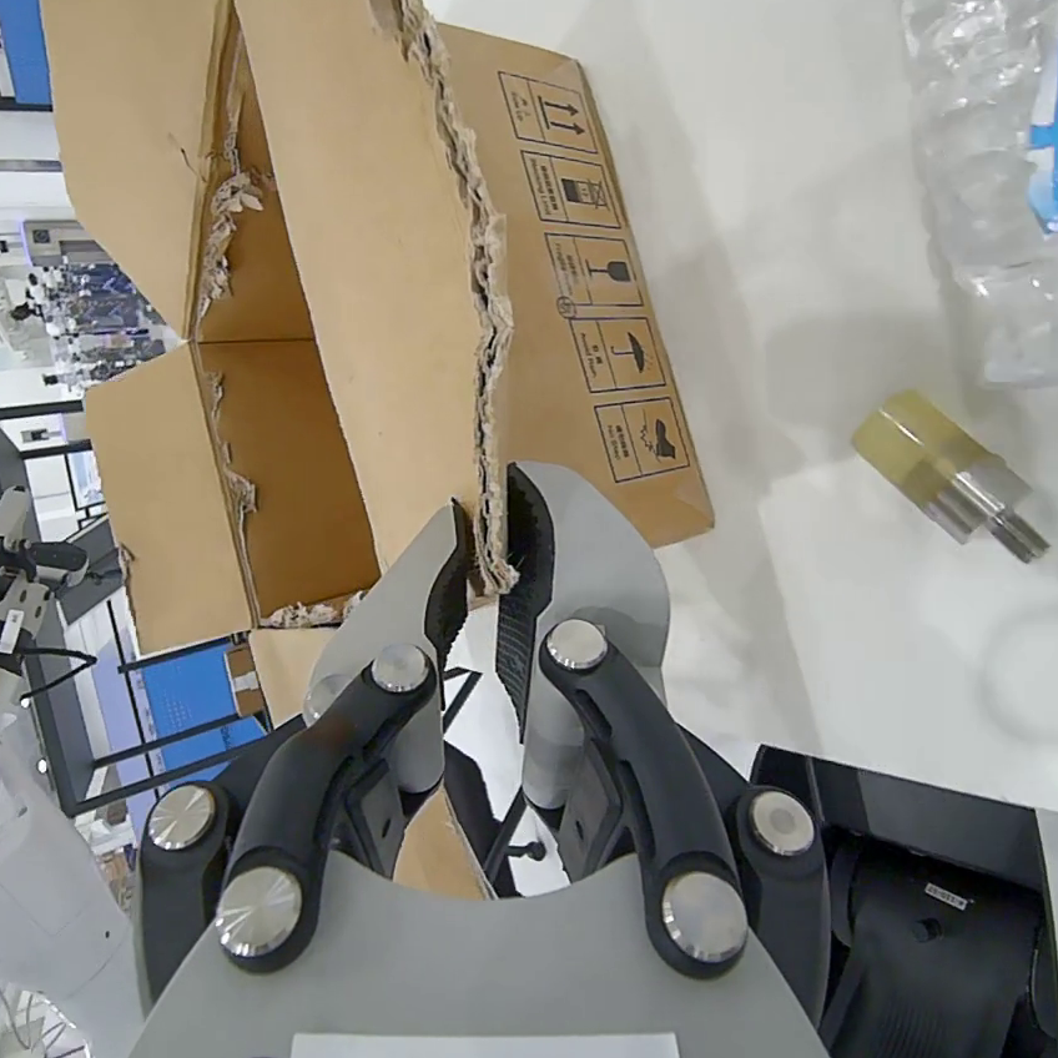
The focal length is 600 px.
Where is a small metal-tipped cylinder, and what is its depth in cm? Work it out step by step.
Position in the image: (942, 487)
Endpoints: (871, 413), (1044, 552)
Span in pixels = √((1044 − 871)² + (552 − 413)²) = 222 px
True span ≈ 6.2 cm
Depth = focal length × true span / span in pixels = 600 × 6.2 / 222 = 16.8 cm
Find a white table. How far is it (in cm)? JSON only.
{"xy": [806, 272], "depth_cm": 21.3}
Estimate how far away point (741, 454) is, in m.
0.25
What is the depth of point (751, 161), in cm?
22.1
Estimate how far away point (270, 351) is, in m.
0.46
